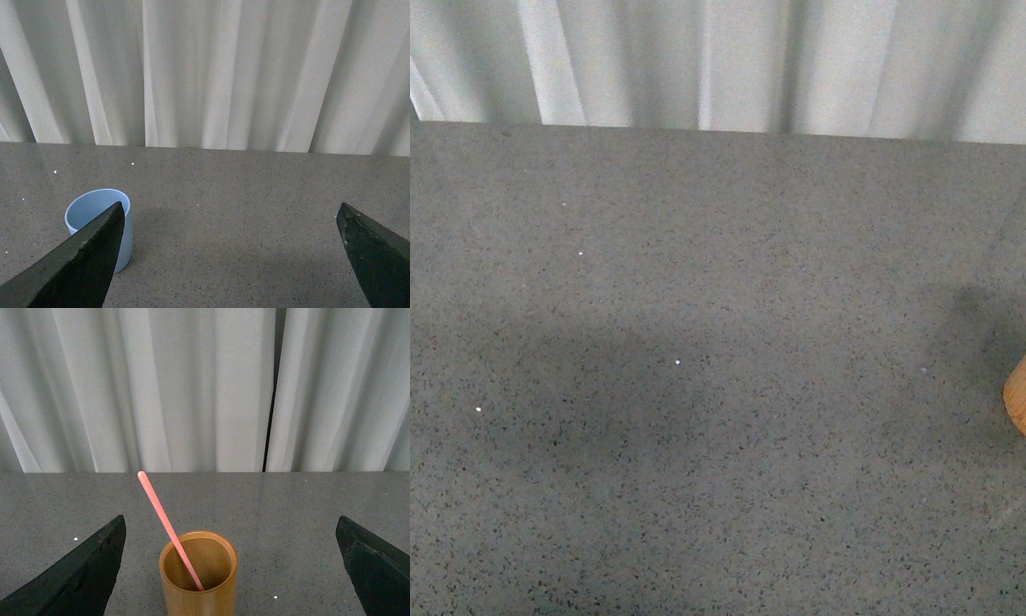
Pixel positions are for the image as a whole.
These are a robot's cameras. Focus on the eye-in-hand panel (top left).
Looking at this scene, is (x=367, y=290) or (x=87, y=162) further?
(x=87, y=162)

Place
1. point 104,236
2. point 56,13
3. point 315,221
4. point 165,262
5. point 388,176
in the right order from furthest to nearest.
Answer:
point 388,176 > point 56,13 > point 315,221 > point 165,262 > point 104,236

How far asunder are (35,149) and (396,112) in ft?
2.961

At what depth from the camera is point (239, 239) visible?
427 mm

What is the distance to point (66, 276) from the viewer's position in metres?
0.064

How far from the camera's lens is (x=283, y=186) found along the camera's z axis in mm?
552

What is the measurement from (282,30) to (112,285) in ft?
1.815

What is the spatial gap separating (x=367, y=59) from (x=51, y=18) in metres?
0.668

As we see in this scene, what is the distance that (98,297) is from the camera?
0.266 ft

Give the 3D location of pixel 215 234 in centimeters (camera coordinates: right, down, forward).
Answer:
(1.9, 13.0, 43.3)

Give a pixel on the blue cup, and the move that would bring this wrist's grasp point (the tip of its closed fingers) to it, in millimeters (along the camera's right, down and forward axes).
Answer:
(89, 207), offset (-172, 49, 257)

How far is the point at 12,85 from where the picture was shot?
2.015ft

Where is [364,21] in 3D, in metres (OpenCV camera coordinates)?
(0.317, -0.271, 0.502)

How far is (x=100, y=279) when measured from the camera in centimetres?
8.1

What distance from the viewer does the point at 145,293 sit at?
1.126 ft

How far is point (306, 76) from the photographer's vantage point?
553 mm

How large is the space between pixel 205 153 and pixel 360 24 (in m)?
0.430

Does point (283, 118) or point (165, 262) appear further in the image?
point (283, 118)
